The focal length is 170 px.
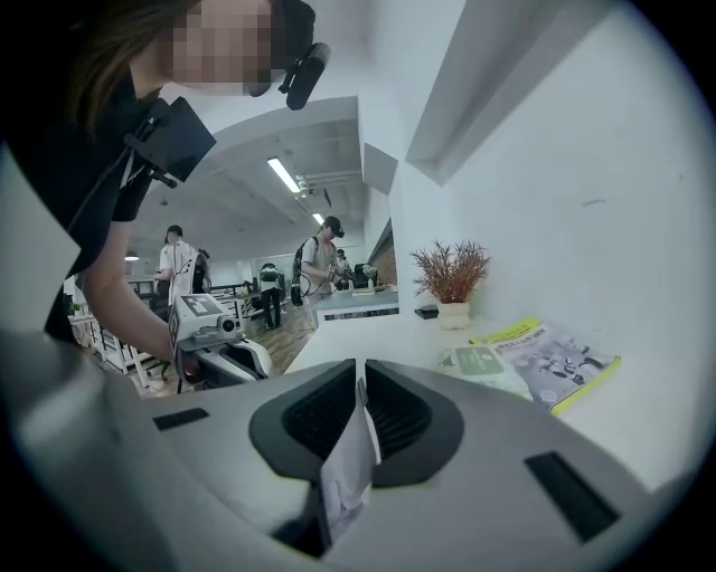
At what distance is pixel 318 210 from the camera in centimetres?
459.7

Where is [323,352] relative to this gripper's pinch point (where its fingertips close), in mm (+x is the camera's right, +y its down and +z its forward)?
(-85, 126, 305)

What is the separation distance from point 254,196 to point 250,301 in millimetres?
2648

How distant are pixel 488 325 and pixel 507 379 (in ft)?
1.240

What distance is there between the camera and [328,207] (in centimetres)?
448.2

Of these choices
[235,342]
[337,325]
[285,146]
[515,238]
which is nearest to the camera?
[235,342]

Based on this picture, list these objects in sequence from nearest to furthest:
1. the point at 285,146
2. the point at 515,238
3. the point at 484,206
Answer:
the point at 515,238
the point at 484,206
the point at 285,146

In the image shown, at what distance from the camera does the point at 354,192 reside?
12.995ft

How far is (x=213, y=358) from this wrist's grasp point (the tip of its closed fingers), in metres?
0.175

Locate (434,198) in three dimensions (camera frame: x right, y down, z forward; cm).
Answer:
(34.2, -38.8, 69.6)

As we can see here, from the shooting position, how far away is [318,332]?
576mm

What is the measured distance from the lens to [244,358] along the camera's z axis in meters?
0.204

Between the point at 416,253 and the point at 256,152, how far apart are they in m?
3.354

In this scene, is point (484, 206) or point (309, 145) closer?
point (484, 206)

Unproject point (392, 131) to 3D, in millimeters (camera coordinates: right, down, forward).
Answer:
(166, -782, 695)

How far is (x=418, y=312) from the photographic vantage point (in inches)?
25.94

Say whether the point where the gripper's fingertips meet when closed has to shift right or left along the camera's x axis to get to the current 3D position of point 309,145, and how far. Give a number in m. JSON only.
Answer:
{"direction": "left", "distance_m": 0.850}

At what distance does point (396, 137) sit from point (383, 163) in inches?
5.97

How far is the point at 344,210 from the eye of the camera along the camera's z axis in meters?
4.623

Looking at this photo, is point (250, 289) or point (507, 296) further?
point (250, 289)

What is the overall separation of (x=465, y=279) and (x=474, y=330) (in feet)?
0.489

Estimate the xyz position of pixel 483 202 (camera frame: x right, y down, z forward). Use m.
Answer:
(0.401, -0.259, 0.448)

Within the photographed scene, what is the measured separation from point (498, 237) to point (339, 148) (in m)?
3.134

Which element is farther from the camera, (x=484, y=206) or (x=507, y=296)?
(x=484, y=206)

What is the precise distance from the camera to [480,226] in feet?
1.612

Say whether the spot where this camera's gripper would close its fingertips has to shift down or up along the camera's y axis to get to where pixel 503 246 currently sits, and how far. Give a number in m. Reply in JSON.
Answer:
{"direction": "up", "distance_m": 0.158}

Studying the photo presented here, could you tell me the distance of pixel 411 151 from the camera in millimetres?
629
